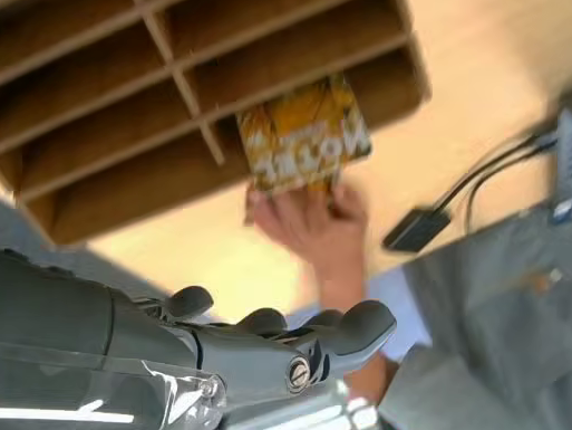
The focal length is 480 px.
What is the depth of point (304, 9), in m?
0.205
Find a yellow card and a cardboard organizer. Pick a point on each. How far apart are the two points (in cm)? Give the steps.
Yellow card: pixel (304, 134), depth ~ 22.6 cm
Cardboard organizer: pixel (182, 57), depth ~ 21.1 cm
Gap in the image plane ~ 6.4 cm
Depth gap = 22.6 - 21.1 = 1.5 cm
Distance = sqrt(gap in the image plane**2 + depth gap**2) = sqrt(6.4**2 + 1.5**2) = 6.6 cm
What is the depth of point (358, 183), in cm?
49.2
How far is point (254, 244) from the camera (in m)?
0.515
